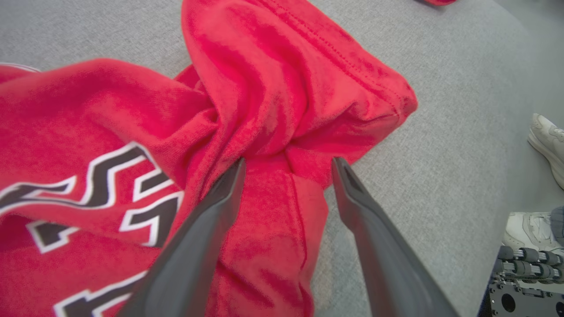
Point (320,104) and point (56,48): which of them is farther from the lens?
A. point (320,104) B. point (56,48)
B. point (56,48)
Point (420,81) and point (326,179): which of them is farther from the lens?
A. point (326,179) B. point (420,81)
B. point (420,81)
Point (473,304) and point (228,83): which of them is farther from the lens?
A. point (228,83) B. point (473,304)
B. point (473,304)
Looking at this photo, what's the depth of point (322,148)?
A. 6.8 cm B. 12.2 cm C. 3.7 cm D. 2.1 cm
B. 12.2 cm
